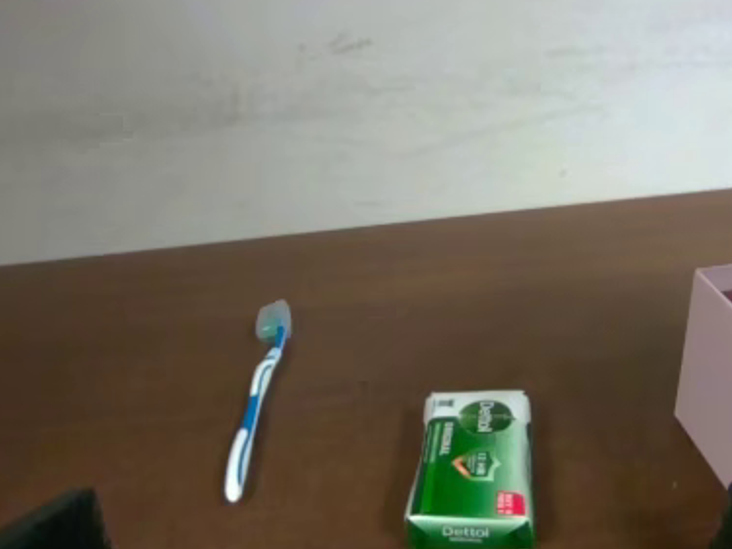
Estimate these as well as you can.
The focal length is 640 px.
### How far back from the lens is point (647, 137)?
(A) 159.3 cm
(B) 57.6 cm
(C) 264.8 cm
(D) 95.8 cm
(B) 57.6 cm

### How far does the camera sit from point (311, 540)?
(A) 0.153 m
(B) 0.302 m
(B) 0.302 m

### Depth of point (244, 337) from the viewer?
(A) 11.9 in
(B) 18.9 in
(B) 18.9 in

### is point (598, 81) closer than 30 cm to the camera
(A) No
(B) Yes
(A) No

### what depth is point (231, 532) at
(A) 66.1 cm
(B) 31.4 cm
(B) 31.4 cm

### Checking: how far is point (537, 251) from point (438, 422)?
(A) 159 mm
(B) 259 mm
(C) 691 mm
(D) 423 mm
(B) 259 mm

